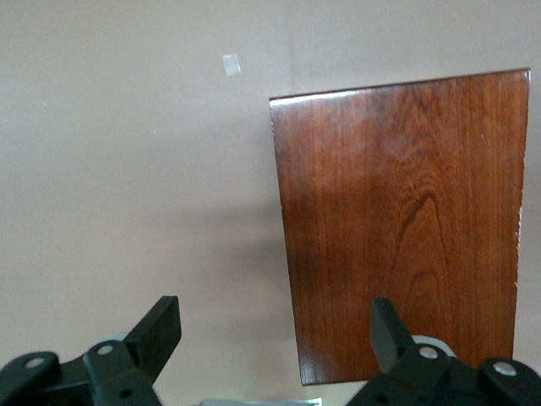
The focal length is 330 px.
Query: Find the depth of pixel <123, 19>. I need it in metres.
Result: 0.502 m.
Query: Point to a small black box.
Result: No small black box in view.
Query: Pixel <51, 260> — depth? I need it in metres.
Result: 0.594 m.
Query: Can the camera see the mahogany box right now? Answer yes or no.
Result: Yes.
